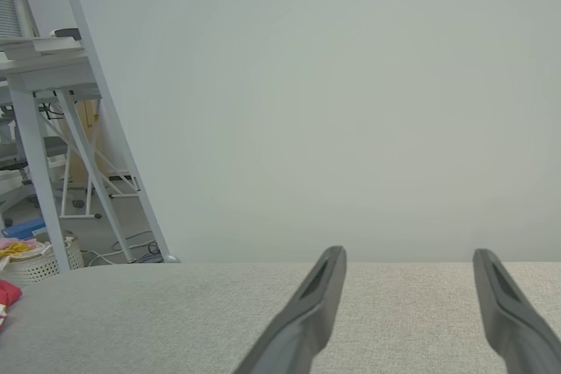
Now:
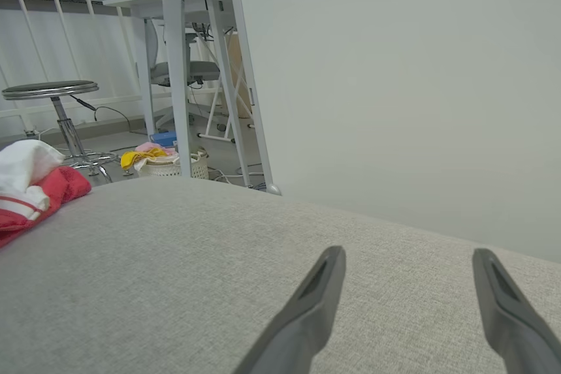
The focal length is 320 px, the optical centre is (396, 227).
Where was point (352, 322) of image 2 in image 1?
[267, 317]
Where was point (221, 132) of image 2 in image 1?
[79, 208]
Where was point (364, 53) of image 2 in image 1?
[237, 144]
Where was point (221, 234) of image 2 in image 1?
[165, 297]
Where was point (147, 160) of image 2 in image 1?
[11, 258]
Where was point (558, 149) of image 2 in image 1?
[383, 191]
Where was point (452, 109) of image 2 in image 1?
[310, 175]
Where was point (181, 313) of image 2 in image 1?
[166, 340]
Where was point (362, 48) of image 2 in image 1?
[234, 141]
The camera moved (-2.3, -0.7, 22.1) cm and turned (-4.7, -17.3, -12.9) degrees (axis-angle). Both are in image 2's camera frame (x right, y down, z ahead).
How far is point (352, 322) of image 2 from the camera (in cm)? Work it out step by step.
Match in image 1: (267, 317)
Lens distortion: small
With the camera's turn undone = (267, 317) rotated by (4.7, 17.3, 12.9) degrees = (358, 266)
Shift in y = 266 - 322 = -56 px
Pixels from centre = 266 - 227 = 39 px
Depth = (focal length × move down - pixels from centre × move ahead) / shift = (320 × (-0.7) - 39 × 22.1) / (-56) = (-224 - 861.9) / (-56) = -1085.9 / (-56) = 19.4 cm
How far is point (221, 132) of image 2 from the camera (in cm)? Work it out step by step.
Match in image 1: (79, 208)
Lens distortion: too large to triangulate
Depth by eye ≈ 237.6 cm
